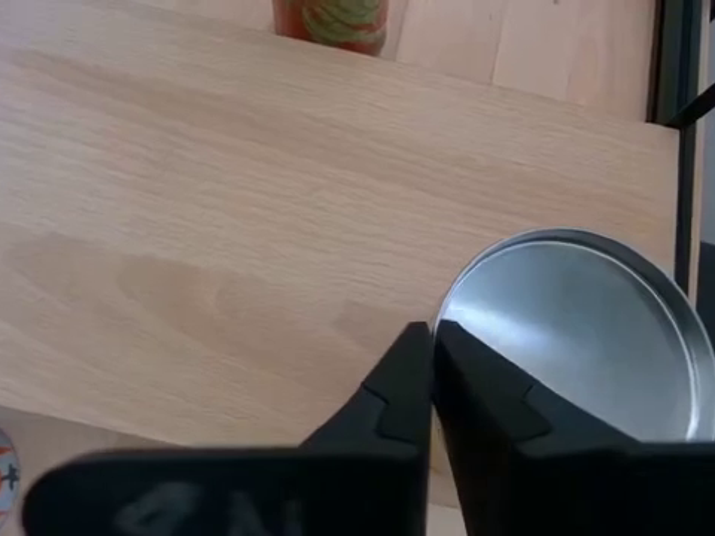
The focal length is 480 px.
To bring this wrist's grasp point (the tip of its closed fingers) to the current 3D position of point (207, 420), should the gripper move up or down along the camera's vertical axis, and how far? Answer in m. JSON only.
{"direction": "down", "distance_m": 0.042}

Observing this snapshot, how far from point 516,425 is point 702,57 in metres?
0.324

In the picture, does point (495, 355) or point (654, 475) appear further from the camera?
point (495, 355)

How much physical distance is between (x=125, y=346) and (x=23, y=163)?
99mm

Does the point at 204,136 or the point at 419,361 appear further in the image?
the point at 204,136

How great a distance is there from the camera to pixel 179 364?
0.202 meters

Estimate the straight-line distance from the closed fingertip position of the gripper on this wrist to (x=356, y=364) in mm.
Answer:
99

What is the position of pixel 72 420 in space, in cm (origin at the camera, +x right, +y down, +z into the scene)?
(-11.1, 6.0, 19.5)

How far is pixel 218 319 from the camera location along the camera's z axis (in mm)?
207

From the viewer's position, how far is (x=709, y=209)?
3.824 ft

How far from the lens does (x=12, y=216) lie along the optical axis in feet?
0.717

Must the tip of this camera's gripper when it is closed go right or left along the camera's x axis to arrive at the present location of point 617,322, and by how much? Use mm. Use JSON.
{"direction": "right", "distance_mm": 46}

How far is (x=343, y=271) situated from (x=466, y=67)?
0.166 m

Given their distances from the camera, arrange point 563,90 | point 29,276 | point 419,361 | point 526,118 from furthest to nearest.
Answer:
point 563,90
point 526,118
point 29,276
point 419,361

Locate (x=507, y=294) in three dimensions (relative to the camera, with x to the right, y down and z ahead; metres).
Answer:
(0.036, 0.006, 0.115)

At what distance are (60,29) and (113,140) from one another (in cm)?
6.9

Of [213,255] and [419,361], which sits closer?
[419,361]

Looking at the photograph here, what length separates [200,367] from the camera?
20.2 cm

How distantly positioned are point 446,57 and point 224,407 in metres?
0.237

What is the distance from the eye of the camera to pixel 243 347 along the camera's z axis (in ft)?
0.669

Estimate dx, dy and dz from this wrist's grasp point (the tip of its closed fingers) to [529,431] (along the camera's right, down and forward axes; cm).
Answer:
(0.3, 0.2, -4.9)

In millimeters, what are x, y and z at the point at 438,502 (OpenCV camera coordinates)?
(33, 94, 191)

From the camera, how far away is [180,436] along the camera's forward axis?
0.194 metres

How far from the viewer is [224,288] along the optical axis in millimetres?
211

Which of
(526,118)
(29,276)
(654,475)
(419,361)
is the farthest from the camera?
(526,118)

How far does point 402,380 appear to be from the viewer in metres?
0.074

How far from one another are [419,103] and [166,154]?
12.2 centimetres
